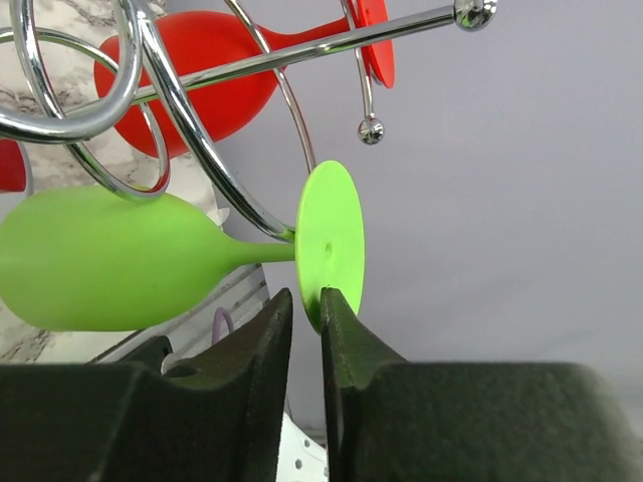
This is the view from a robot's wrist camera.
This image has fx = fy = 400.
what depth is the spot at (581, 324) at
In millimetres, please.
The camera is 463 mm from the spot at (581, 324).

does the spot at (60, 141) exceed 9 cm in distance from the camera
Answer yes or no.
no

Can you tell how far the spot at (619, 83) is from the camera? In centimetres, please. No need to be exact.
Somewhere near 39 cm.

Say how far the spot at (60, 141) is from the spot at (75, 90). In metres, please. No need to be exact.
Approximately 0.34 m.

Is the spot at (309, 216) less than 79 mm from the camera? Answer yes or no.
no

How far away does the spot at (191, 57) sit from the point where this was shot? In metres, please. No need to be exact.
Somewhere near 0.22 m.

